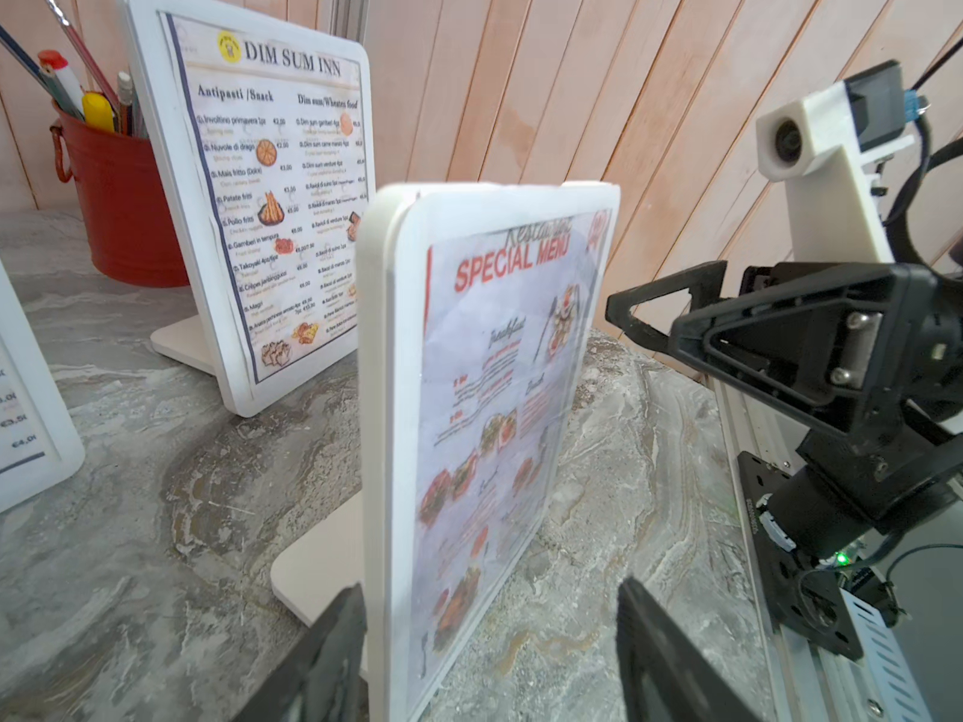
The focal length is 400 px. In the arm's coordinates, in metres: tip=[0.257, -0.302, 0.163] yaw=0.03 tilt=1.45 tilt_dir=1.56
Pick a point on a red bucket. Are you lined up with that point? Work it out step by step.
Red bucket: at (123, 206)
Where the gripper would land if it went straight down: below the image
Error right in the image: about -0.274 m
Error up in the image: about 0.272 m
Image right, in the arm's axes = (cos(yaw), sin(yaw)) = (cos(0.03), sin(0.03)) = (1.000, 0.030)
Image up, in the arm's axes = (-sin(yaw), cos(yaw)) = (-0.030, 1.000)
Move = error right * image right + error up * image up = -0.274 * (1.000, 0.030) + 0.272 * (-0.030, 1.000) = (-0.282, 0.264) m
Goal = tip + move = (0.257, -0.302) + (-0.282, 0.264) = (-0.025, -0.038) m
Distance to move = sqrt((-0.282)^2 + 0.264^2) = 0.386 m
Lined up (within 0.02 m)? 0.386 >= 0.02, so no
